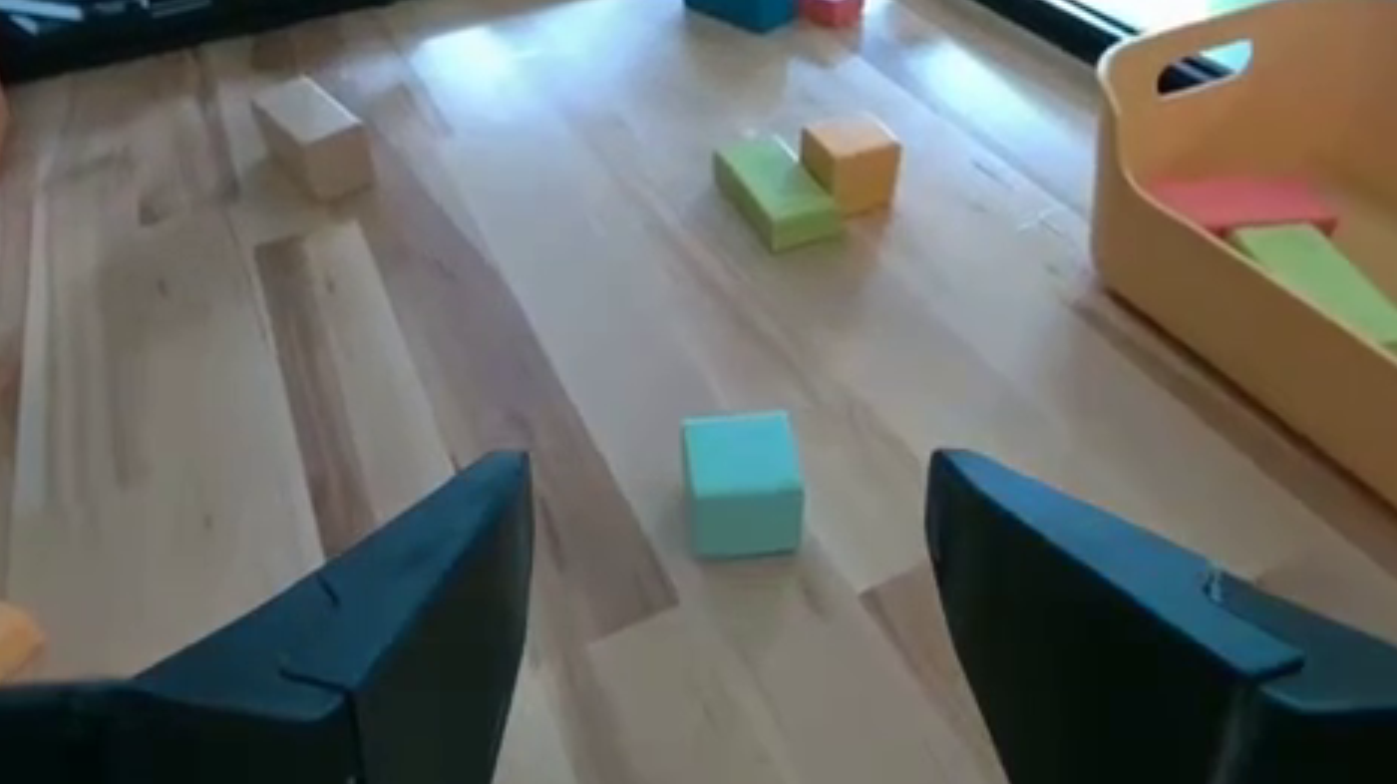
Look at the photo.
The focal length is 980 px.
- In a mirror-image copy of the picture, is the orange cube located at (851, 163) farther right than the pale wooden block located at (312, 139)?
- no
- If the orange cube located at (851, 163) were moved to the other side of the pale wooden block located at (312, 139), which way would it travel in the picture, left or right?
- left
